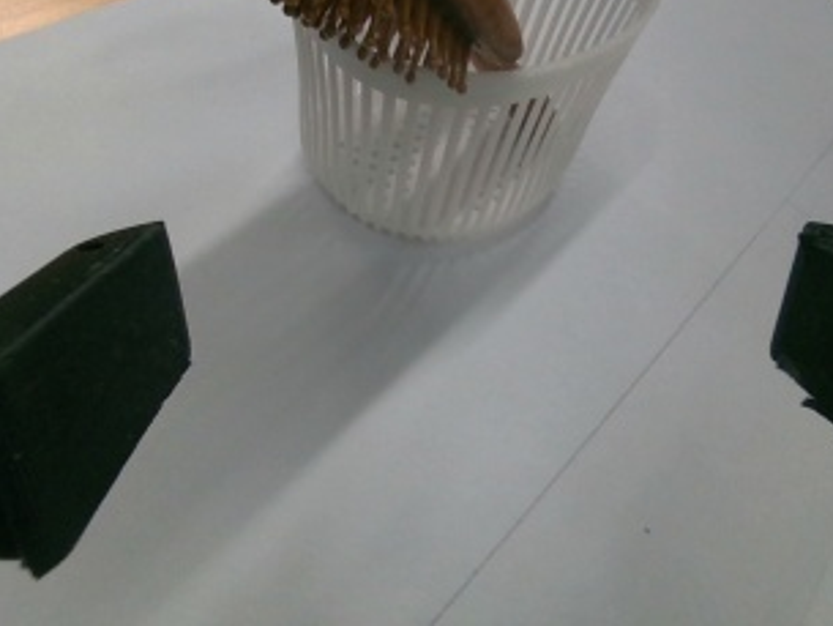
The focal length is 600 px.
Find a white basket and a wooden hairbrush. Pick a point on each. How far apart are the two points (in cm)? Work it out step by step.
White basket: at (441, 162), depth ≈ 20.7 cm
Wooden hairbrush: at (424, 17), depth ≈ 14.8 cm
Gap across the image ≈ 2.3 cm
Depth gap = 20.7 - 14.8 = 5.9 cm
Distance = √(gap across the image² + depth gap²) = √(2.3² + 5.9²) = 6.3 cm
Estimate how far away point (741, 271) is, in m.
0.279
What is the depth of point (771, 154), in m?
0.328
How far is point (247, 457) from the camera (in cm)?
19.4
